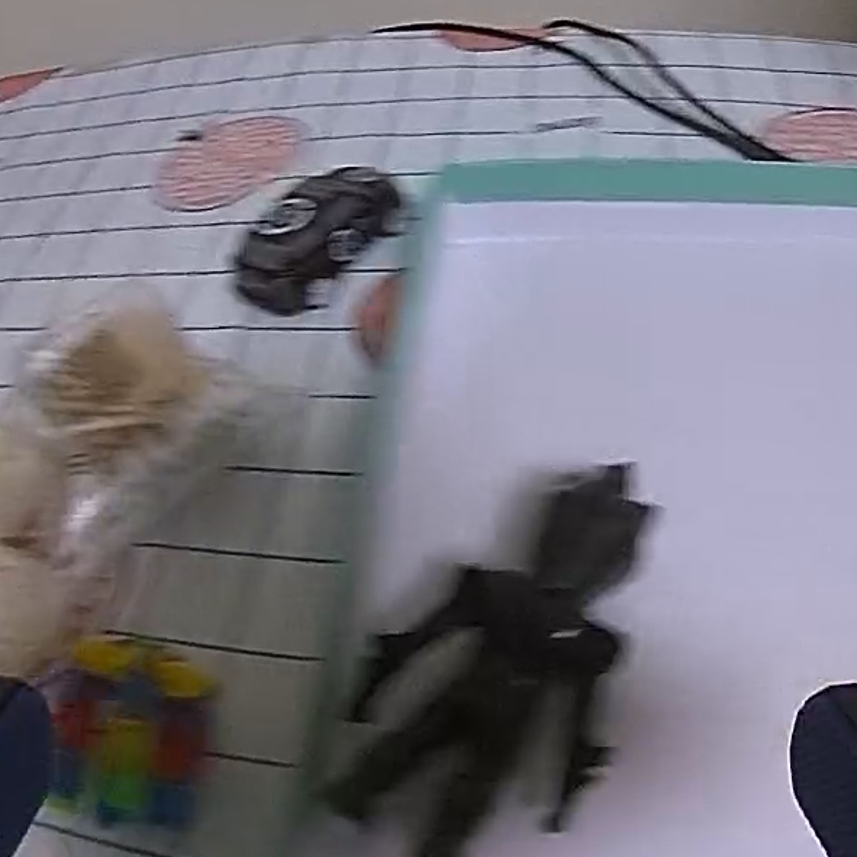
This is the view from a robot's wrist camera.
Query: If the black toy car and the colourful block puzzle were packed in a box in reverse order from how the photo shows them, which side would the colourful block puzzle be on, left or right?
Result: right
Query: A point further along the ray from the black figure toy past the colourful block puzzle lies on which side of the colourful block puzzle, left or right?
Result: left
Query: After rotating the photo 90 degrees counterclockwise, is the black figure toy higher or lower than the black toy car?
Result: higher
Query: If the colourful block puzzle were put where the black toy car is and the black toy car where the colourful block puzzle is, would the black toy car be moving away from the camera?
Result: no
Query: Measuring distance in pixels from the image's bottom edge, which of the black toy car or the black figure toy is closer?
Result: the black figure toy
